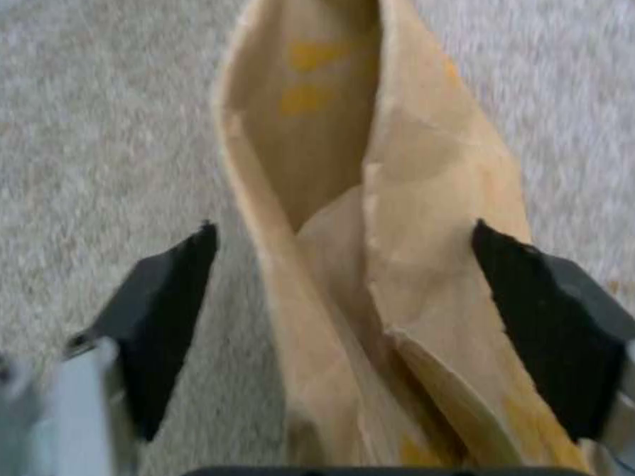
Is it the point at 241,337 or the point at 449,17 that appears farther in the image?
the point at 449,17

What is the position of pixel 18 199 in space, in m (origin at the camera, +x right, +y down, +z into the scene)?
(-0.151, -0.015, 0.172)

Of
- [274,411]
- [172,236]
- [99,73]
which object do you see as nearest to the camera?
[274,411]

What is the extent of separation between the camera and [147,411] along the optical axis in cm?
7.7

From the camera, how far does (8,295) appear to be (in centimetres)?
15.5

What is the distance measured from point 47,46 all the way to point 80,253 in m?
0.116

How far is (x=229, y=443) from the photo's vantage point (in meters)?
0.125

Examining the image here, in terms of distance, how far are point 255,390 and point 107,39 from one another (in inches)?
7.03

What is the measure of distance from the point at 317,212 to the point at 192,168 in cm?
6.7

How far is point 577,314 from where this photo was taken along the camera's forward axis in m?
0.080

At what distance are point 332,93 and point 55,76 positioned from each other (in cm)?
17.6

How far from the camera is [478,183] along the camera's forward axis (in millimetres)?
125

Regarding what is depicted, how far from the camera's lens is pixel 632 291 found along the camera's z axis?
4.91 inches

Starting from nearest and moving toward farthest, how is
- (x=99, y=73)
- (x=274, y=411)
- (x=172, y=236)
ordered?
(x=274, y=411) → (x=172, y=236) → (x=99, y=73)

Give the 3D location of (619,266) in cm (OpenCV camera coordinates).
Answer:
(11.2, 0.8, 12.8)

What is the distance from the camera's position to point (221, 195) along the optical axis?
0.519ft

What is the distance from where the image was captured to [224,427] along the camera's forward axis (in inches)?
4.99

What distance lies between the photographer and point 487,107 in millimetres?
156

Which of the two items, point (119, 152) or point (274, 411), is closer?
point (274, 411)

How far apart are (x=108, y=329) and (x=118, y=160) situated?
0.118m

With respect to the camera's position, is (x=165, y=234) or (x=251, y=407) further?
(x=165, y=234)

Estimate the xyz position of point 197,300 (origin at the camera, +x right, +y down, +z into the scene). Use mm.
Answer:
(-37, 15, 108)
